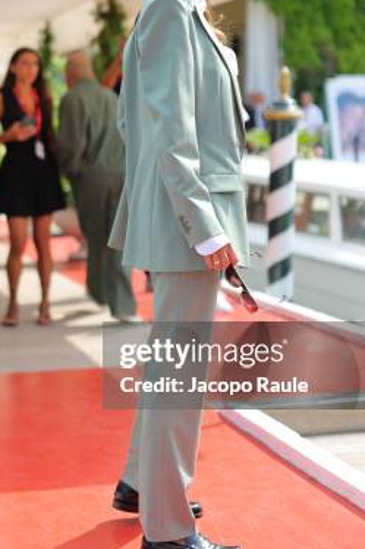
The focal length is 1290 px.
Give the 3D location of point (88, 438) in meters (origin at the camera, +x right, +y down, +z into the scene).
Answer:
(-0.40, 0.69, 5.46)

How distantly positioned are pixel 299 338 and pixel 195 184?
3.75m

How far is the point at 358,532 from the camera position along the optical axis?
412 cm

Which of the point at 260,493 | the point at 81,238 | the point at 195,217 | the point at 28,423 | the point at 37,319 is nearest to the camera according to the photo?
the point at 195,217

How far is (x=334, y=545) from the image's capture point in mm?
4015

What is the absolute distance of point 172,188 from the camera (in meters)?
3.52

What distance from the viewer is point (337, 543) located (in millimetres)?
4027

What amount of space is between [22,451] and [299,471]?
3.86 feet

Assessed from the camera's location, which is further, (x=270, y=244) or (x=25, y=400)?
(x=270, y=244)

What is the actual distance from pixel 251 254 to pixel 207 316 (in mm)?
260

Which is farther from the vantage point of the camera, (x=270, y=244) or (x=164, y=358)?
(x=270, y=244)

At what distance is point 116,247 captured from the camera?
4100 millimetres

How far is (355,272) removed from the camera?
9.00 m

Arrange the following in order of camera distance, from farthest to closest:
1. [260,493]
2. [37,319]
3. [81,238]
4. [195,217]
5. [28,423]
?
[81,238]
[37,319]
[28,423]
[260,493]
[195,217]

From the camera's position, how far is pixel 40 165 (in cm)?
832

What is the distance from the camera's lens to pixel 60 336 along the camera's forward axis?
7965 mm

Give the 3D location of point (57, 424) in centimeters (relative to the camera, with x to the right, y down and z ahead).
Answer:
(-55, 66, 571)

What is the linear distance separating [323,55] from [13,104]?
27012 millimetres

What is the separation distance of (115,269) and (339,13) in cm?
2684

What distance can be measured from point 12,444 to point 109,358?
73.9 inches

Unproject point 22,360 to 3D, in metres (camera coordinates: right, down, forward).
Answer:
(-0.90, 0.48, 7.24)

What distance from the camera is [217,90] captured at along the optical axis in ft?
12.1

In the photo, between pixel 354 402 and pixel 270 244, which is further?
pixel 270 244
